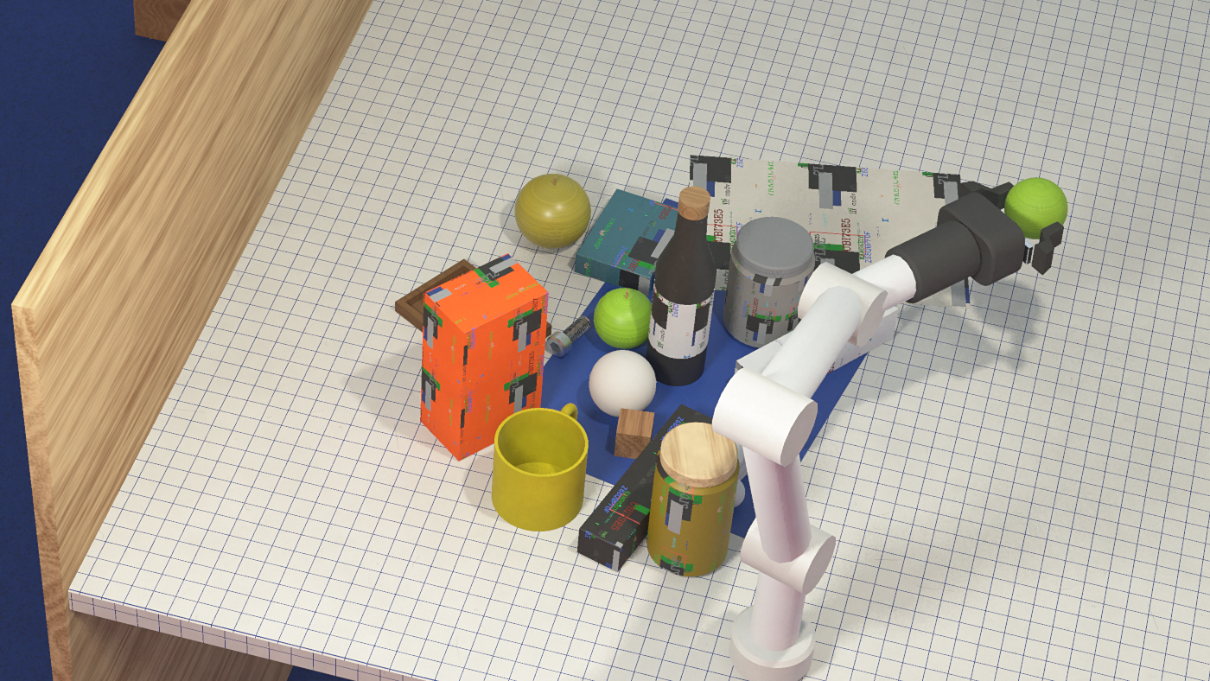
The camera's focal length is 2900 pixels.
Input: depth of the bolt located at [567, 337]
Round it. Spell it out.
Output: two hundred ninety-three centimetres
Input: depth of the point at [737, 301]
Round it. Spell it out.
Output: two hundred ninety-three centimetres
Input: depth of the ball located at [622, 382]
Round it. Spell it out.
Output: two hundred eighty-four centimetres
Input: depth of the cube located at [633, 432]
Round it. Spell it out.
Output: two hundred eighty-two centimetres
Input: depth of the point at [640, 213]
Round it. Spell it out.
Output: three hundred six centimetres
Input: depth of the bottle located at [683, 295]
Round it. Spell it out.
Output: two hundred eighty-three centimetres
